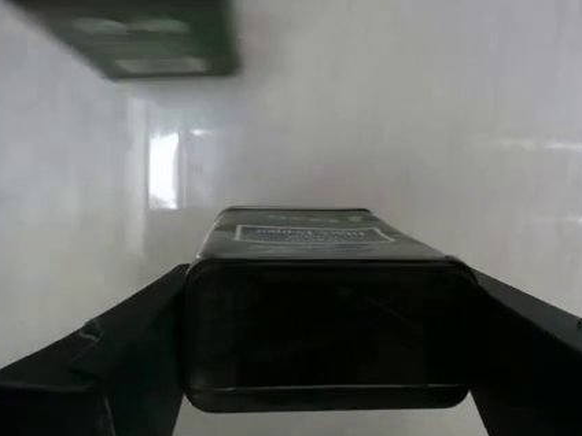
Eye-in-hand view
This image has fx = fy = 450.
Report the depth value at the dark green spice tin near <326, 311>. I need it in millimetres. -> 85 millimetres.
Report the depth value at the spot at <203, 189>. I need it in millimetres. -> 188 millimetres.
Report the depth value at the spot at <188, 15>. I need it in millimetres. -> 117 millimetres.
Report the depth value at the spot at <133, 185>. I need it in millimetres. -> 186 millimetres.
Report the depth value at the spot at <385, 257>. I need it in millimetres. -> 89 millimetres.
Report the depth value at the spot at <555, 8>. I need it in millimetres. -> 195 millimetres.
